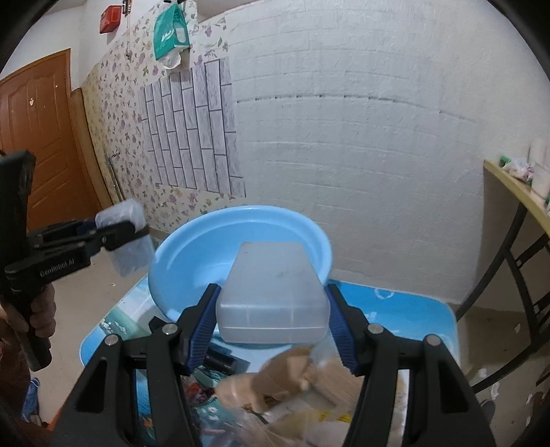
Which one is closer to the lens, the point at (113,167) or the point at (309,116), in this image?
The point at (309,116)

Between the point at (152,95) and the point at (363,326), how far is it?
118.7 cm

Say the depth of the point at (256,219).
38.1 cm

the point at (198,288) further from lens than the point at (363,326)
Reply YES or NO.
YES

Tell me how far into the scene the point at (152,95) sits, measured from the camera.
76.4 cm

The point at (318,289) is how far from the camera?
11.3 cm

